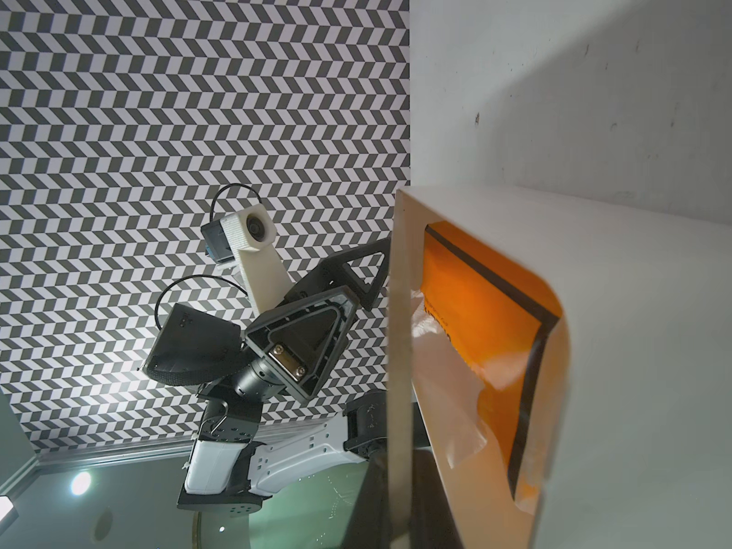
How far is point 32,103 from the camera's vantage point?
1.684 feet

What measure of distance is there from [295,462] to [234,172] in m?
0.465

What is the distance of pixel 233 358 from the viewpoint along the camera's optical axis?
30.8 cm

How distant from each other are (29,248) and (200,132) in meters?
0.364

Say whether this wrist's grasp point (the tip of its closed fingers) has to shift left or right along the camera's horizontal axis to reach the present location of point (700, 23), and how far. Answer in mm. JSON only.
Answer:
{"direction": "right", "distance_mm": 111}

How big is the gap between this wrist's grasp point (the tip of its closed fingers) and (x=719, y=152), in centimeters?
15.0

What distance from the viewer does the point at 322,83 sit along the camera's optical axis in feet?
1.824

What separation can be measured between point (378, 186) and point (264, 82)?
25.8cm

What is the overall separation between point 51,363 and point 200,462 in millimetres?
514

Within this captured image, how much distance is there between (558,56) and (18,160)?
767 mm

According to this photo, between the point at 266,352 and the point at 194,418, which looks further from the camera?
the point at 194,418

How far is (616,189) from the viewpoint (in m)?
0.141

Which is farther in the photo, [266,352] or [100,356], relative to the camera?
[100,356]

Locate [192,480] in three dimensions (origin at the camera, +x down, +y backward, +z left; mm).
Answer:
(236, -377, 212)

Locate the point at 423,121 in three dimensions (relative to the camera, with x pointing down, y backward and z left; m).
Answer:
(-0.209, -0.454, -0.087)

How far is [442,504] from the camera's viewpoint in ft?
0.218

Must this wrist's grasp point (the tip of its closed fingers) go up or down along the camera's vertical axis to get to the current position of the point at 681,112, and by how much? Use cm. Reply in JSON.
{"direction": "up", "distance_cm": 11.1}

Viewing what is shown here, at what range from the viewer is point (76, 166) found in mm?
545

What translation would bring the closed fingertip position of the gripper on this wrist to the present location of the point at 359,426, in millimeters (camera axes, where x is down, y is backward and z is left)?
(139, -318, 12)

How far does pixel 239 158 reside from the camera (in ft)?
1.877

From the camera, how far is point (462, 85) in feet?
0.968

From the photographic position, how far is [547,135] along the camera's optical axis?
183 millimetres

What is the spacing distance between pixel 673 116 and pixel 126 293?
30.39 inches

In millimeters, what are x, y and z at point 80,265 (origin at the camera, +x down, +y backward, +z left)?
(-15, -592, 526)

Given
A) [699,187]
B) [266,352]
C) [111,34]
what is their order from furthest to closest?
[111,34] > [266,352] > [699,187]

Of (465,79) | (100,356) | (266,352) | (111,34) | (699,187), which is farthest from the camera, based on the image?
(100,356)
